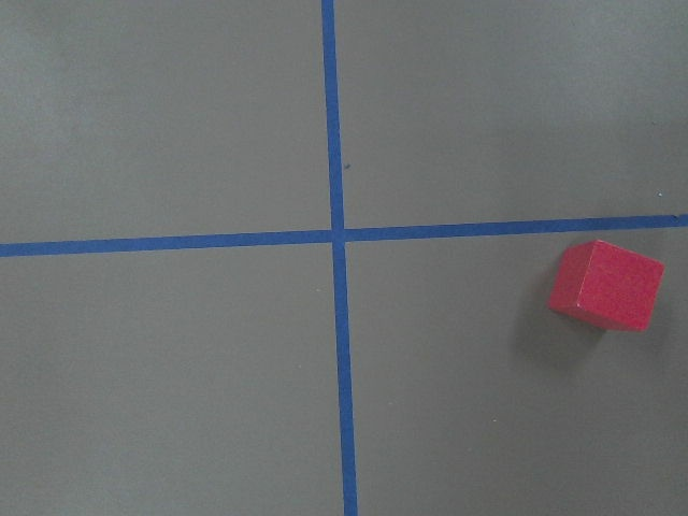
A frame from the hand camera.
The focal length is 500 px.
Is distance camera to the spot at pixel [541, 390] smaller than 20 centimetres?
A: Yes B: No
B
Looking at this photo, what's the depth of the spot at pixel [89, 109]?
A: 39.6 centimetres B: 19.0 centimetres
A
please estimate depth for the spot at pixel [74, 232]
A: 19.7 centimetres B: 38.7 centimetres
B
Let me know the depth of the spot at pixel [426, 232].
A: 71.3 centimetres B: 38.9 centimetres C: 21.3 centimetres D: 11.6 centimetres
B
Looking at this photo, what's the depth of the spot at pixel [296, 171]?
A: 63.2 centimetres B: 39.3 centimetres
B
Estimate how far from the lens the spot at pixel [361, 216] is.
A: 39.0 centimetres B: 22.4 centimetres
A
